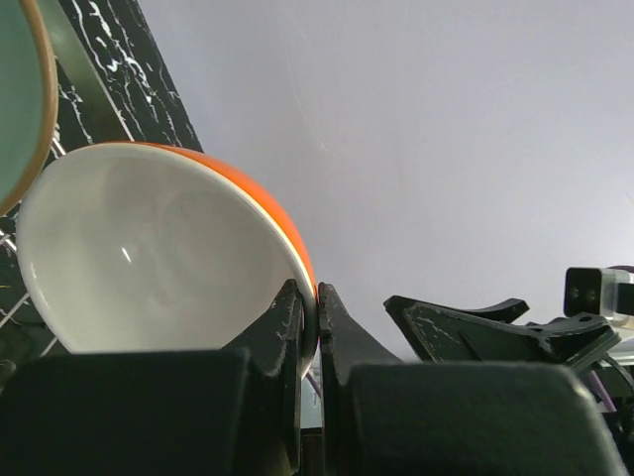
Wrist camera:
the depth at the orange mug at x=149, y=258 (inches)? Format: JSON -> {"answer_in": 6.2}
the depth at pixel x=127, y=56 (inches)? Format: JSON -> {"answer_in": 14.8}
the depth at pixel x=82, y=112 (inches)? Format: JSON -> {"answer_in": 12.2}
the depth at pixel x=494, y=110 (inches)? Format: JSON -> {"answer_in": 20.0}
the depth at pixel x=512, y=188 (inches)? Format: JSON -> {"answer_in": 22.5}
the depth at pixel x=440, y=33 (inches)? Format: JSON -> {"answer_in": 18.1}
